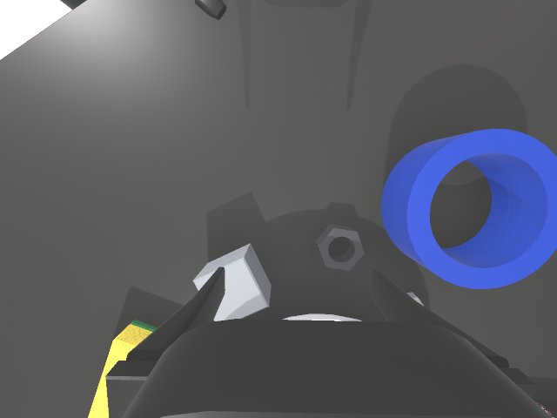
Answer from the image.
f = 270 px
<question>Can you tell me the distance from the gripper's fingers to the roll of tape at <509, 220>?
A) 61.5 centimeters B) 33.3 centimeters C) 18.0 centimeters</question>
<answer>C</answer>
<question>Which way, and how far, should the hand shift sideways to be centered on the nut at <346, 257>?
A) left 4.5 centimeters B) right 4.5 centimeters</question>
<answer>B</answer>
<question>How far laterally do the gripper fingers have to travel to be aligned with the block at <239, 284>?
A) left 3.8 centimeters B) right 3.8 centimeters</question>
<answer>A</answer>
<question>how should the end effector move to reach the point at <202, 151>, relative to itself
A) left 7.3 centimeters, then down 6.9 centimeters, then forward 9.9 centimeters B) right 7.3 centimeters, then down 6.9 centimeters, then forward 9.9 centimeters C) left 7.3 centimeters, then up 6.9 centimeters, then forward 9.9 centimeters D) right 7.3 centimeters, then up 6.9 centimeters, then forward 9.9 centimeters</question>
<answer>C</answer>
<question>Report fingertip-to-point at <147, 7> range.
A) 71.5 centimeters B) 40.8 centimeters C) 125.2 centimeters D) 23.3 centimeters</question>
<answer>D</answer>
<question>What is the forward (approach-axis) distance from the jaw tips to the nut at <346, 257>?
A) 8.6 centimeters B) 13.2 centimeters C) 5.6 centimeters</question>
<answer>A</answer>
